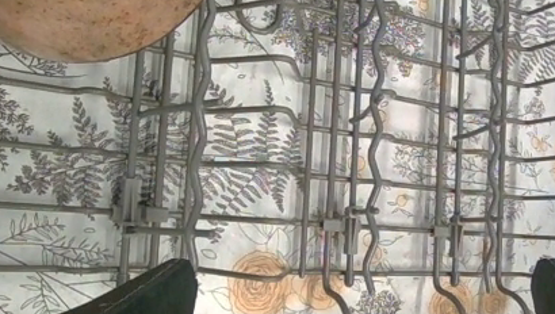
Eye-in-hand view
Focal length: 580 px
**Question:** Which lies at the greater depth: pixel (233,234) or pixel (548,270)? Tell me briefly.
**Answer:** That would be pixel (233,234).

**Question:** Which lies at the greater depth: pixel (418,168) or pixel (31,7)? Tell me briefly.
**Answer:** That would be pixel (418,168).

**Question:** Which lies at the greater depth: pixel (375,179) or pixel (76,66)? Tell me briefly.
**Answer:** That would be pixel (375,179).

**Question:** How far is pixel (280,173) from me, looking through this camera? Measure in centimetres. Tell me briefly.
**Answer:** About 35.3 cm from the camera.

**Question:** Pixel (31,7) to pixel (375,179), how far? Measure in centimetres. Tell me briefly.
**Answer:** Close to 21.6 cm.

